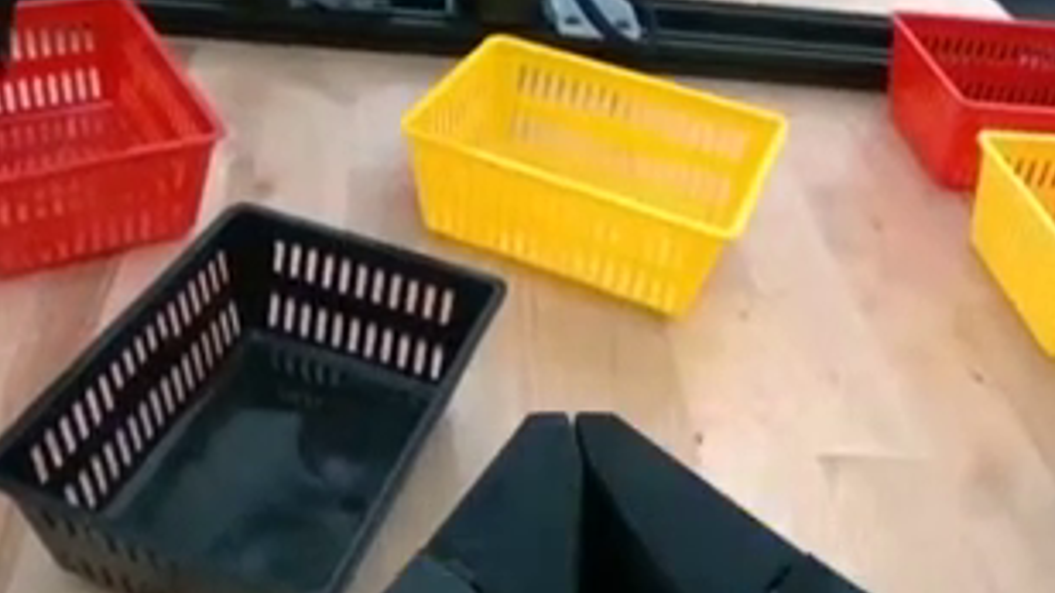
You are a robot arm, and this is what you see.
> Tell me whether the yellow basket located at (x=560, y=121) has to head closer to the camera or farther from the camera to reach the black basket located at (x=200, y=464). Return JSON.
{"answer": "closer"}
> Keeping the black basket located at (x=200, y=464) where it is, which way must the red basket located at (x=960, y=101) be moved to reach it, right or left? Return JSON.
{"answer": "left"}
> In the camera image, is the black basket located at (x=200, y=464) up or down from the yellow basket located at (x=560, y=121)? Return JSON.
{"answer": "down"}
> Is the black basket located at (x=200, y=464) too wide for gripper fingers that max out at 20 centimeters? Return JSON.
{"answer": false}
> To drag the red basket located at (x=960, y=101) across to the black basket located at (x=200, y=464), does it go up or down in the image? Return JSON.
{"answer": "down"}
> With the yellow basket located at (x=560, y=121) as the goal, is the required motion of the red basket located at (x=960, y=101) to the left or to the right in the image? Return JSON.
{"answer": "left"}
